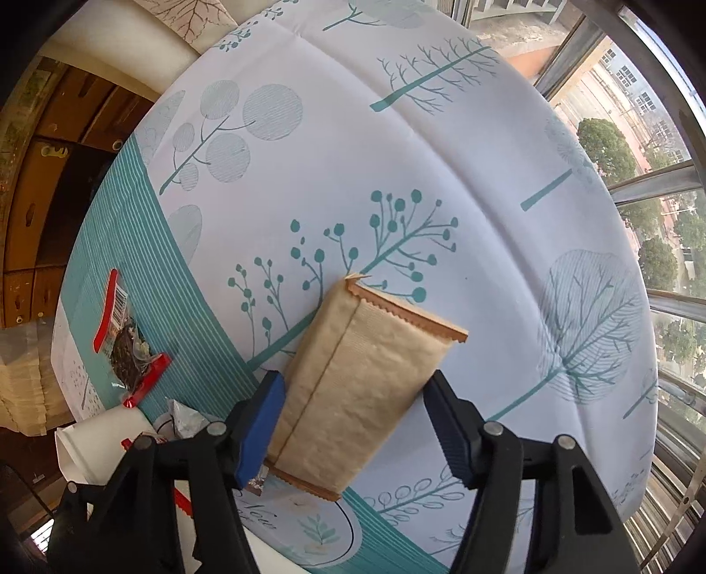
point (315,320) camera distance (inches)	4.6
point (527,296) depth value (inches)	4.3
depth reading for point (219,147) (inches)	4.8
